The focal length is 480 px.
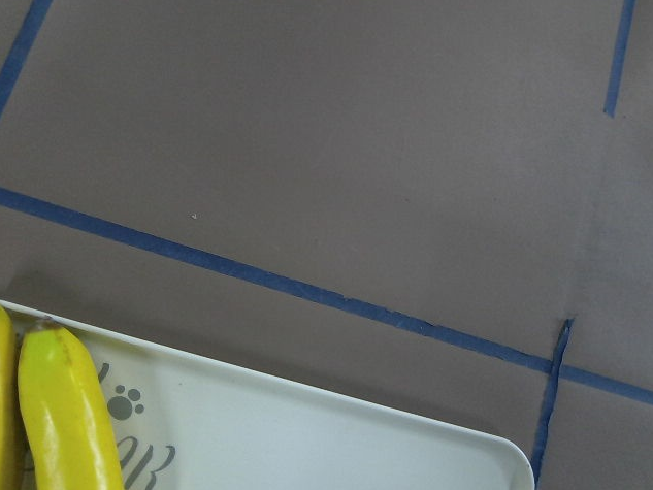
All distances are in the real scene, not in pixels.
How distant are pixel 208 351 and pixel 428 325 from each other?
146 mm

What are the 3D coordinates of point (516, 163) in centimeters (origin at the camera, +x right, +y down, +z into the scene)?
(14.1, -6.1, 35.7)

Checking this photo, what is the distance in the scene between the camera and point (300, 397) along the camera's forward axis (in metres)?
0.300

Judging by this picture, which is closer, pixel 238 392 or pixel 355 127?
pixel 238 392

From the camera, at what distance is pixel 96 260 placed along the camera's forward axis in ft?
0.933

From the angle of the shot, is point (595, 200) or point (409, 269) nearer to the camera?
point (409, 269)

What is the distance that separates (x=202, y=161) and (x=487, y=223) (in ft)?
0.664

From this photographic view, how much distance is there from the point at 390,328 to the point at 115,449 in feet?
0.580

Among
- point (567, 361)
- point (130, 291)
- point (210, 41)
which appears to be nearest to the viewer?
point (130, 291)

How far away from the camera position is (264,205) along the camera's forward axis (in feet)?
1.020

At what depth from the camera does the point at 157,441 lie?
28.0 centimetres

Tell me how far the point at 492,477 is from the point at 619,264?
18.8 cm

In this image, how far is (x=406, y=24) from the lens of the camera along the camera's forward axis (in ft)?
1.146

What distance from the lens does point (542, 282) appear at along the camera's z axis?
0.351 metres

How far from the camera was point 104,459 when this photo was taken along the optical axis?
0.242 m

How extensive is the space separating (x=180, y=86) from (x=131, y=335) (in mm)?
158

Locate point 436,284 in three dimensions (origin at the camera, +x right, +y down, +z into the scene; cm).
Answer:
(7.6, 2.7, 33.2)

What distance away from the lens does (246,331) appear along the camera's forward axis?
299 mm

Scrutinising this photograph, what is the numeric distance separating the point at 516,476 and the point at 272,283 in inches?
8.31

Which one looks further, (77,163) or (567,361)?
(567,361)

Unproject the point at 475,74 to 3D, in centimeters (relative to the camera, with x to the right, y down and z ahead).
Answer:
(11.1, -12.7, 35.7)

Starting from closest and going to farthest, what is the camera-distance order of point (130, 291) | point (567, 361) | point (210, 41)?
point (130, 291) < point (210, 41) < point (567, 361)

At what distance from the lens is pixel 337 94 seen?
1.086 ft
